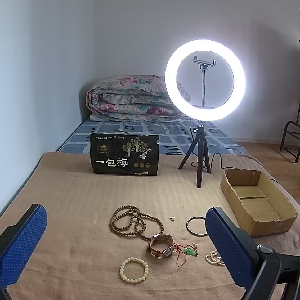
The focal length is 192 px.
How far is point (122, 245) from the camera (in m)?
0.393
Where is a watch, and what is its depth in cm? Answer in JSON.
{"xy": [161, 246], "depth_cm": 38.7}
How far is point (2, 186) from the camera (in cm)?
48.2
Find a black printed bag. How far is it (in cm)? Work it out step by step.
Pixel: (125, 158)
Endpoints: (90, 152), (158, 155)
Apparent span = √((158 - 90)² + (155 - 152)²) = 68 px
Actual span ≈ 23.6 cm
Distance = focal length × actual span / apparent span = 192 × 23.6 / 68 = 66.6 cm
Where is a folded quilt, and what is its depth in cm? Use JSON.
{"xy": [133, 99], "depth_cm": 132.5}
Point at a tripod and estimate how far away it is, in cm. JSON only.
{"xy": [201, 158], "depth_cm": 60.9}
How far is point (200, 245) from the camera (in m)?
0.376
